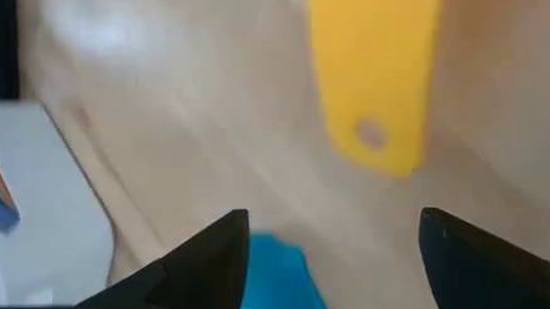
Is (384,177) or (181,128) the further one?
(181,128)

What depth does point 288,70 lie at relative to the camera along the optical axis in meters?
0.154

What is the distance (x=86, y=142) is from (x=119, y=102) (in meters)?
0.082

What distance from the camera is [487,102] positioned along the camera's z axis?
10.4cm

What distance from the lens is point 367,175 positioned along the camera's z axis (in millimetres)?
138

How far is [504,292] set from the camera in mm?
67

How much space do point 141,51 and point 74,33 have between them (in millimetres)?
100

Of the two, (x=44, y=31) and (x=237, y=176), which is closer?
(x=237, y=176)

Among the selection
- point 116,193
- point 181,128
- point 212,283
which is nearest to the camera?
point 212,283

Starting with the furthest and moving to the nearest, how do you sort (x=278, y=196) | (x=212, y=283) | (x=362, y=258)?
(x=278, y=196), (x=362, y=258), (x=212, y=283)

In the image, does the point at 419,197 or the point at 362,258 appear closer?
the point at 419,197

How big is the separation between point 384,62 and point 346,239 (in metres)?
0.084

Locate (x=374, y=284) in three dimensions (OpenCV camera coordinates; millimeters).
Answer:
(37, 48, 147)

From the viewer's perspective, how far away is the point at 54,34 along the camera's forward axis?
0.333 metres

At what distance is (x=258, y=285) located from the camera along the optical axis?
0.165 m

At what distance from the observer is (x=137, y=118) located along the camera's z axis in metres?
0.258

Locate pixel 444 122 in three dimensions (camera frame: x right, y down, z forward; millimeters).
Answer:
(49, -9, 114)

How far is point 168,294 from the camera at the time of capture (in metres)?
0.062

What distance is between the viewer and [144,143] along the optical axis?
26.0 centimetres

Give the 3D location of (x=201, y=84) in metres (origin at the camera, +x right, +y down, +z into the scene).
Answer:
(-0.036, -0.034, 0.199)

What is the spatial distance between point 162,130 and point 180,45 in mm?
55

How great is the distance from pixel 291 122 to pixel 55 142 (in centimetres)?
28.5

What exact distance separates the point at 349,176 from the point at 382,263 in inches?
1.31
